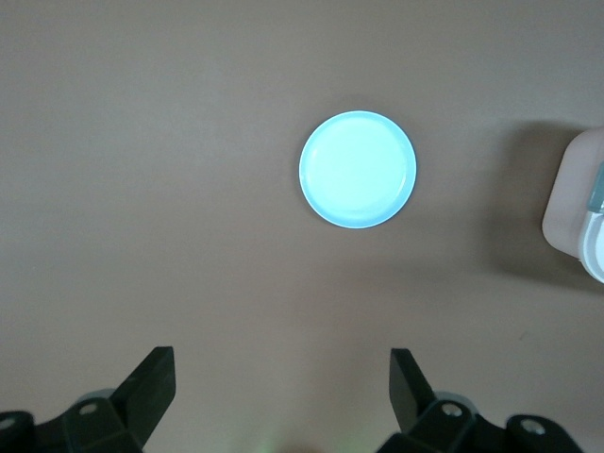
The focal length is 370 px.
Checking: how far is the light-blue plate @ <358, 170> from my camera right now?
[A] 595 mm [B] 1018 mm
[A] 595 mm
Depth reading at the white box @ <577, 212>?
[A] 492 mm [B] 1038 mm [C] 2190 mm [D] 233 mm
[A] 492 mm
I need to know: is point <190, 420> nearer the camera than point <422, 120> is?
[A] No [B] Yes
[A] No
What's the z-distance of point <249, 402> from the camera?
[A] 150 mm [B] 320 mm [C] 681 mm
[C] 681 mm
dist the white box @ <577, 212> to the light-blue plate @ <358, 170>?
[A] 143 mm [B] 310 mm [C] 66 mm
[B] 310 mm
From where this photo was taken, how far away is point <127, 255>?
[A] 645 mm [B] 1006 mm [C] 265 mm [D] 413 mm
[A] 645 mm
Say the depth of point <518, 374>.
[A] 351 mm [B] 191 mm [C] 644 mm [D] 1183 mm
[C] 644 mm
